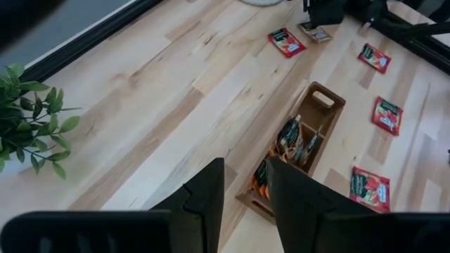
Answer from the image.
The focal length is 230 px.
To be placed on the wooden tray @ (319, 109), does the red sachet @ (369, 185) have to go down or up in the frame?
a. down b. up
b
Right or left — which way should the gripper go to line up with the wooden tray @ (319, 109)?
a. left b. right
b
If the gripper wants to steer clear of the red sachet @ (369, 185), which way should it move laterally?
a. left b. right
a
